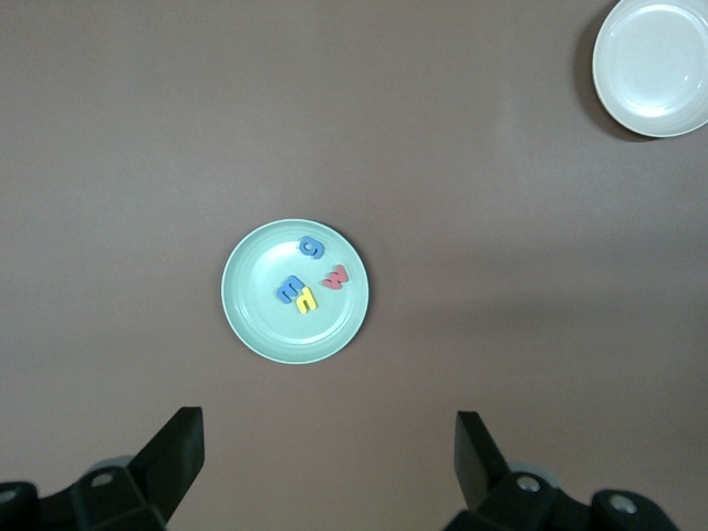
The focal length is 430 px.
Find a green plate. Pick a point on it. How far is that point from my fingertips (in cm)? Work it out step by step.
Where the fingertips would meet: pixel (330, 432), depth ≈ 16.4 cm
Green plate: pixel (249, 321), depth ≈ 59.9 cm
Forward = object depth − fingertip depth = 59.9 − 16.4 = 43.5 cm
Right of the fingertips ≈ -14.0 cm
Down from the fingertips ≈ 0.9 cm
Distance = √(forward² + right² + down²) = √(43.5² + (-14.0)² + 0.9²) = 45.7 cm
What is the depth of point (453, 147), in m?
0.59
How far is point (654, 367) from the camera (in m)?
0.63
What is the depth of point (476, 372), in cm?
62.3
